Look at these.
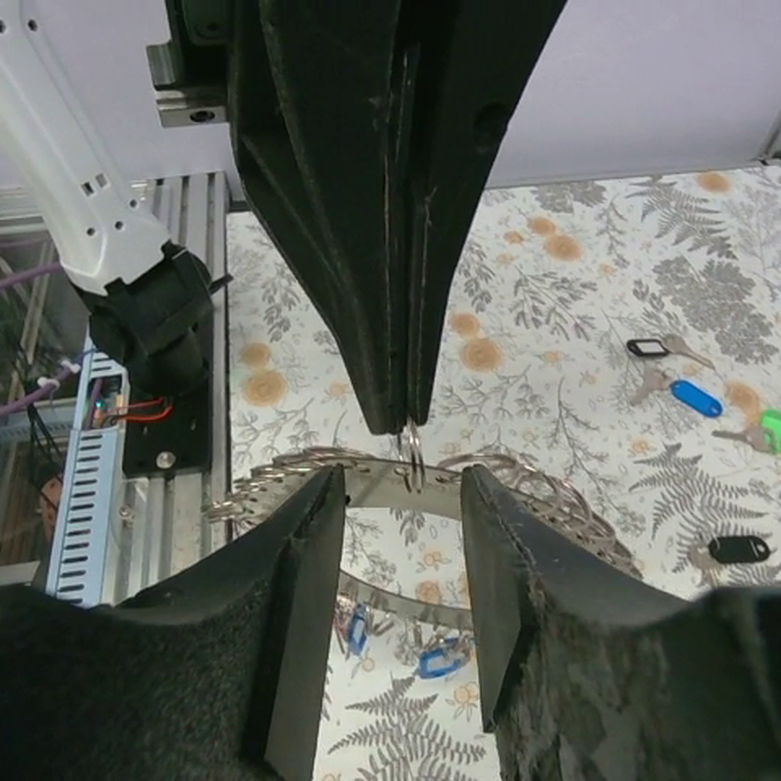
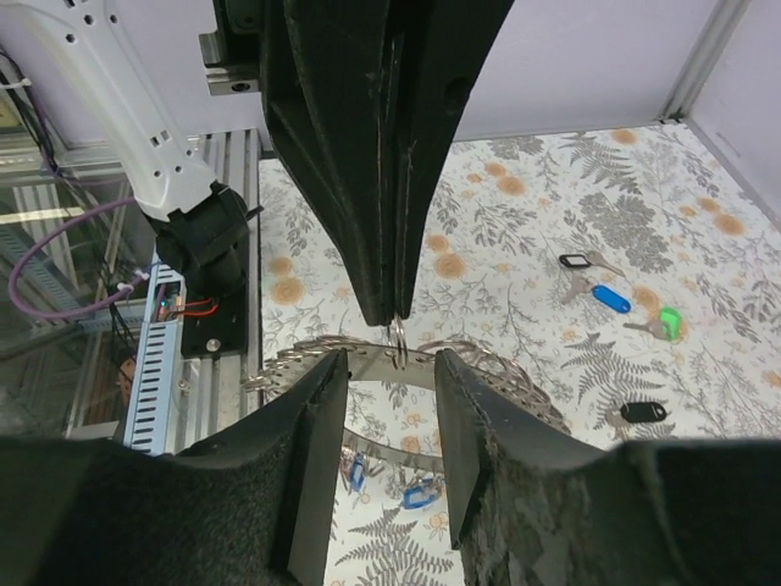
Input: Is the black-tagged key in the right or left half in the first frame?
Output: Right.
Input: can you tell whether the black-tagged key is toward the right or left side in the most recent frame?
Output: Right.
